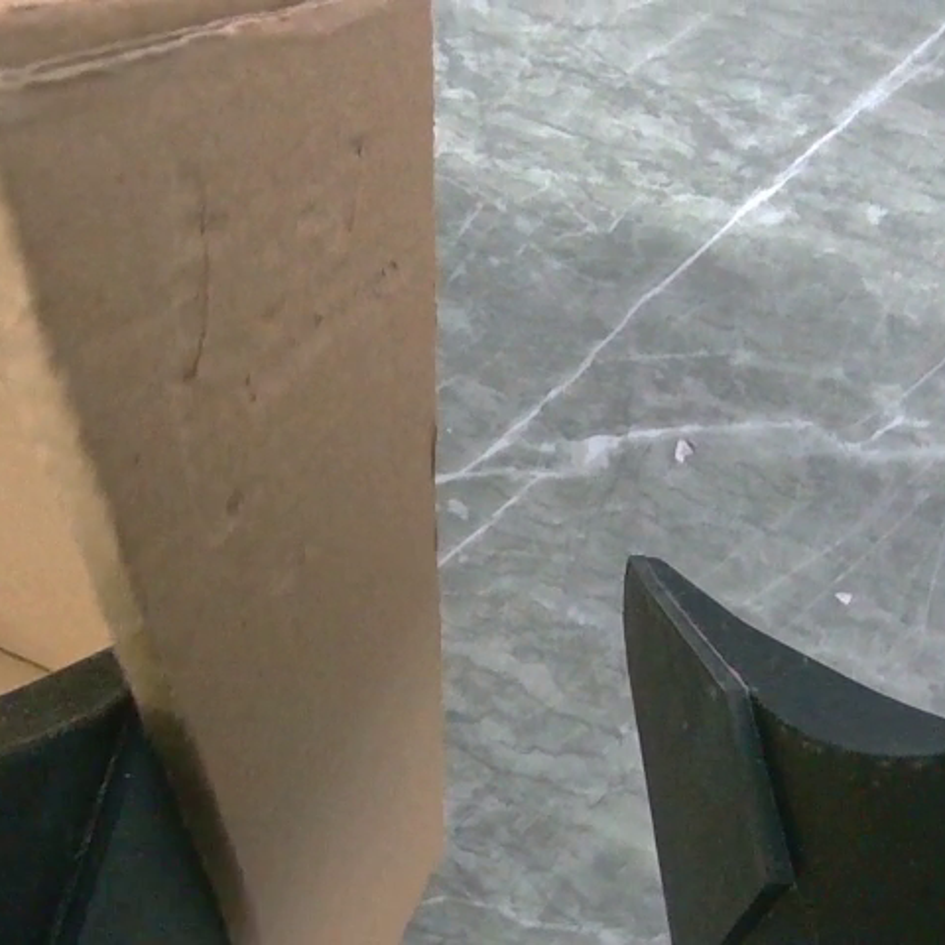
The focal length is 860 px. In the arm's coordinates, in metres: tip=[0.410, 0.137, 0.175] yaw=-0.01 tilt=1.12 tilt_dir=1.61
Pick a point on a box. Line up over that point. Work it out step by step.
Box: at (44, 225)
Going straight down, the gripper lands at: (522, 634)
Gap right in the image ≈ -0.016 m
Gap up in the image ≈ 0.012 m
Image right, in the arm's axes = (cos(yaw), sin(yaw)) = (cos(-0.01), sin(-0.01)) = (1.000, -0.010)
Image up, in the arm's axes = (-sin(yaw), cos(yaw)) = (0.010, 1.000)
Move = gap right * image right + gap up * image up = -0.016 * (1.000, -0.010) + 0.012 * (0.010, 1.000) = (-0.016, 0.012) m
New position = tip + move = (0.410, 0.137) + (-0.016, 0.012) = (0.394, 0.149) m
Length of the move = sqrt((-0.016)^2 + 0.012^2) = 0.02000 m
Already lined up (within 0.02 m)? 0.02000 >= 0.02, so no
